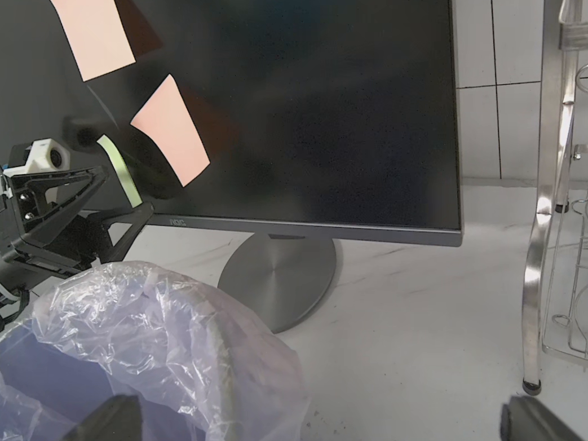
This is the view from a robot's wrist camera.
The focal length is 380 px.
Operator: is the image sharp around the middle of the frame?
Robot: Yes, mostly sharp
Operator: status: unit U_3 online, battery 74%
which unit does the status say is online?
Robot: The unit online is U_3.
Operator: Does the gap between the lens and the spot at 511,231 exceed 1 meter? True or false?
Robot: False
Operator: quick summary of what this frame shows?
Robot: A monitor with sticky notes on its screen stands on a white marbled surface, with a robot gripper and a plastic-lined bin at the left and a metal rack at the right.
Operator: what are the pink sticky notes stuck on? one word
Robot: Monitor
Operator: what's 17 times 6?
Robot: 17 times 6 is 102.
